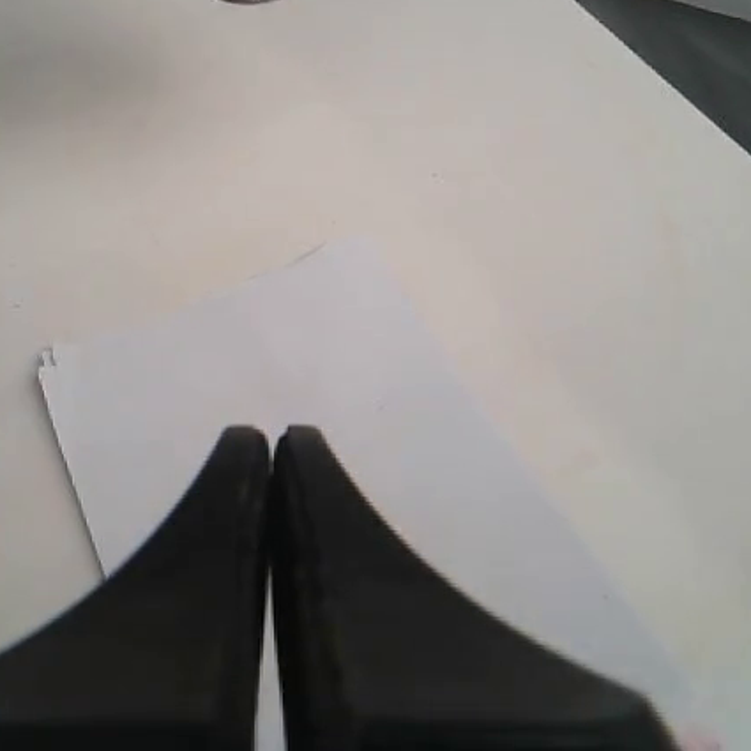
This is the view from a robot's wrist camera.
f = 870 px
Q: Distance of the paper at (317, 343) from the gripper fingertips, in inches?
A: approx 16.0 inches
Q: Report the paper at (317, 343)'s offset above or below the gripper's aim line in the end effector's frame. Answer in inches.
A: down: 5.4 inches
